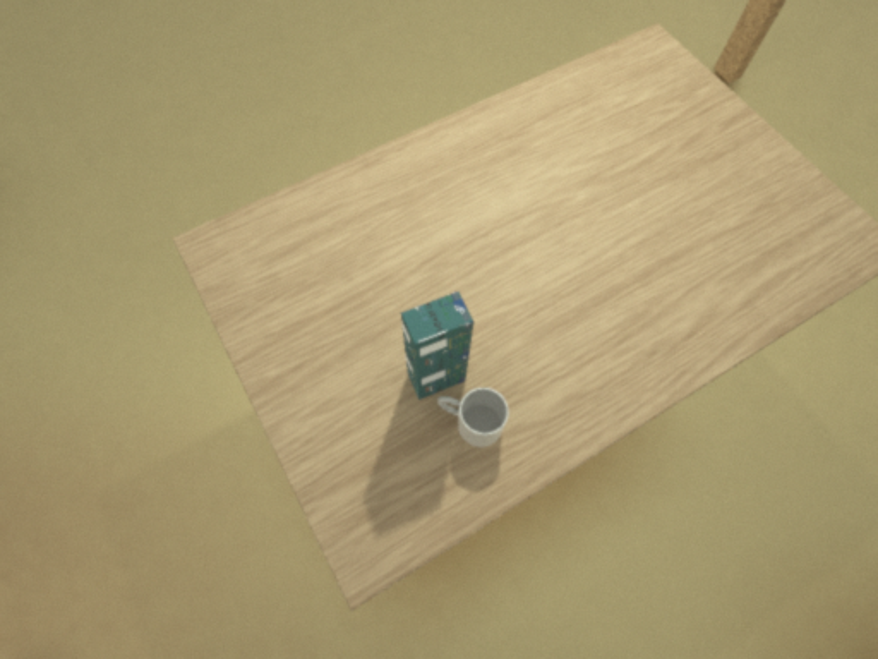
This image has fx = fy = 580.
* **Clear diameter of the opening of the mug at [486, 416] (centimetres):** 7.5
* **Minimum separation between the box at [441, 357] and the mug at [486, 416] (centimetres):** 2.6
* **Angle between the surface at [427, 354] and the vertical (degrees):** 0
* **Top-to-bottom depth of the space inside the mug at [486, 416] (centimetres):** 8.3
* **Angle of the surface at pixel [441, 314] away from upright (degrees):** 90
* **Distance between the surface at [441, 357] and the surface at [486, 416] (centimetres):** 18.4
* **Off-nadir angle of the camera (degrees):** 25
